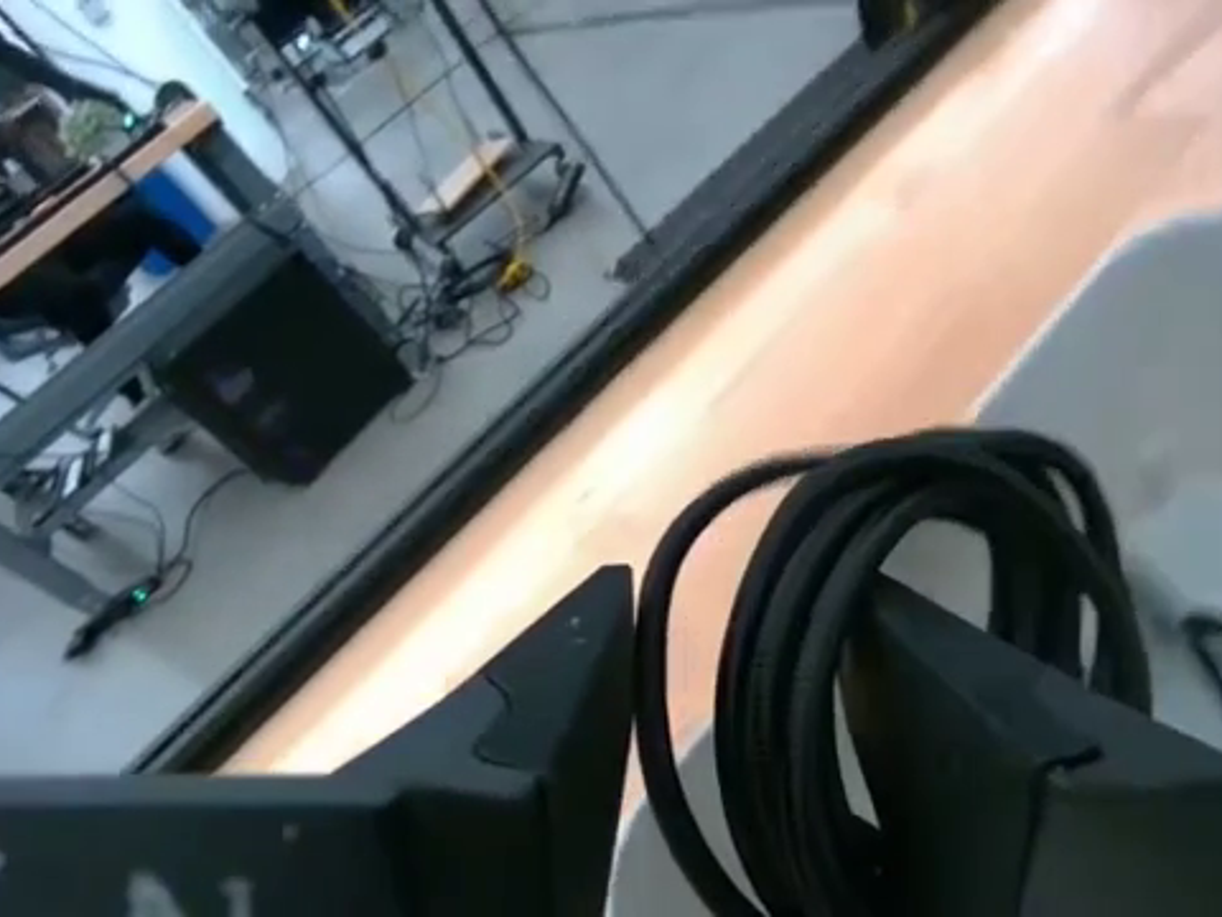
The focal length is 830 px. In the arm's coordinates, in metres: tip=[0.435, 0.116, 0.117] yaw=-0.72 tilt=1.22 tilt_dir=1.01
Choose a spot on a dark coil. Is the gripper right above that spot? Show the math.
Dark coil: at (790, 676)
Where the gripper would land: below the image
Gap right in the image: about 0.008 m
Gap up in the image: about -0.017 m, after correcting for the viewing angle (in raw pixels, the point is above the landing spot)
Image right, in the arm's axes = (cos(yaw), sin(yaw)) = (cos(-0.72), sin(-0.72)) = (0.752, -0.659)
Image up, in the arm's axes = (-sin(yaw), cos(yaw)) = (0.659, 0.752)
Move = gap right * image right + gap up * image up = 0.008 * (0.752, -0.659) + (-0.017) * (0.659, 0.752) = (-0.005, -0.018) m
New position = tip + move = (0.435, 0.116) + (-0.005, -0.018) = (0.430, 0.098) m
Length of the move = sqrt((-0.005)^2 + (-0.018)^2) = 0.019 m
Lined up (within 0.02 m)? 0.019 < 0.02, so yes
